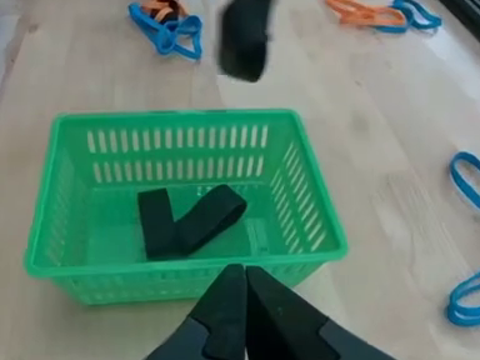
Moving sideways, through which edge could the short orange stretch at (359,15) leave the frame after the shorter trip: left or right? Right
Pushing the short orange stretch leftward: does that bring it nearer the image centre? Yes
